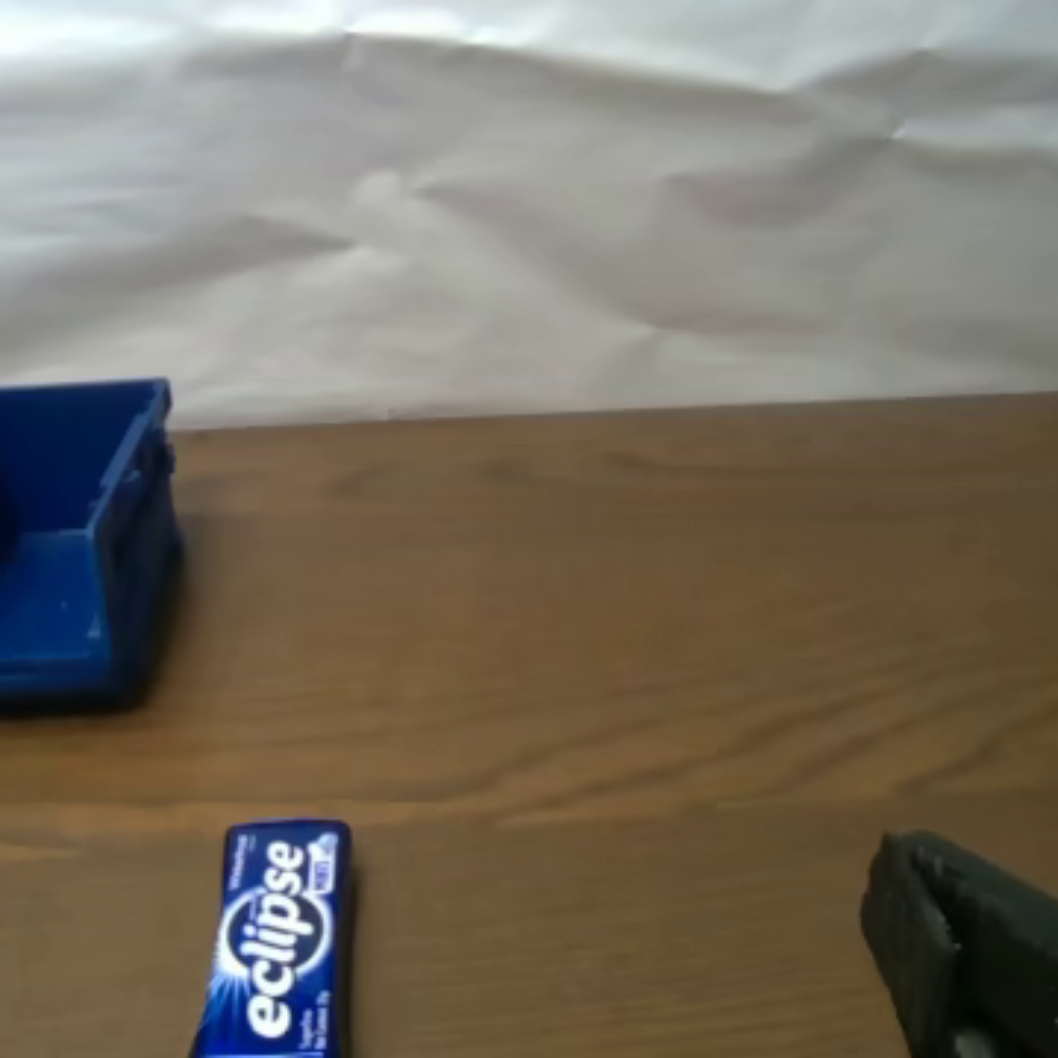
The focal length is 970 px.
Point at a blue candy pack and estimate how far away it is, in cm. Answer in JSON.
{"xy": [280, 941], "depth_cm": 26.1}
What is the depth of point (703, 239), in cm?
58.3
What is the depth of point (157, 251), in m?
0.558
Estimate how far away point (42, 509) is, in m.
0.494
